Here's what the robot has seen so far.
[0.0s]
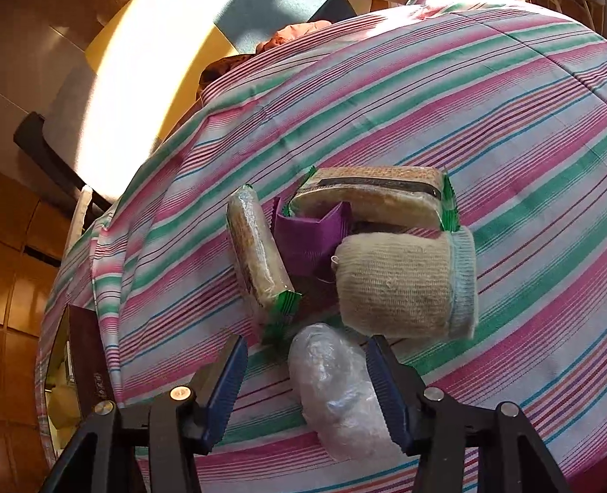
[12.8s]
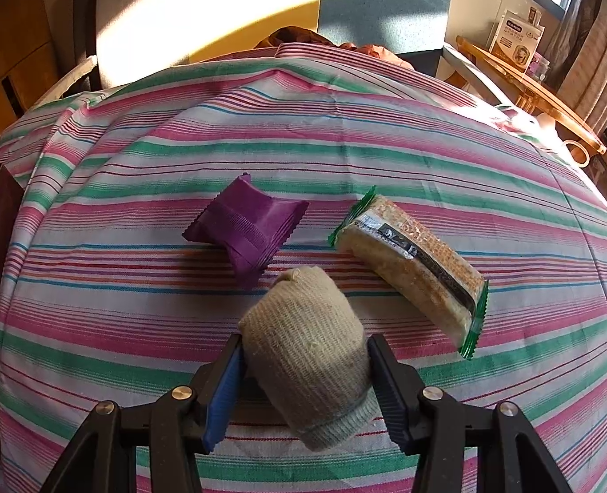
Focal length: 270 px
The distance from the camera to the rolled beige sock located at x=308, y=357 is 9.9 centimeters.
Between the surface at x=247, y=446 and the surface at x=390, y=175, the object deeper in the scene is the surface at x=390, y=175.
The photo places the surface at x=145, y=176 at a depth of 19.2 centimeters.
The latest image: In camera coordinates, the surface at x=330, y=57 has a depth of 28.1 centimeters.
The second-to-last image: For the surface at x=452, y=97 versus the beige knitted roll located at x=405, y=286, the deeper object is the surface at x=452, y=97.
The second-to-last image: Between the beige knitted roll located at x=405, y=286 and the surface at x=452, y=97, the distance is 19.2 centimeters.
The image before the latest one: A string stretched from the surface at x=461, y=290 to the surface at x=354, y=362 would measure 6.2 centimeters.
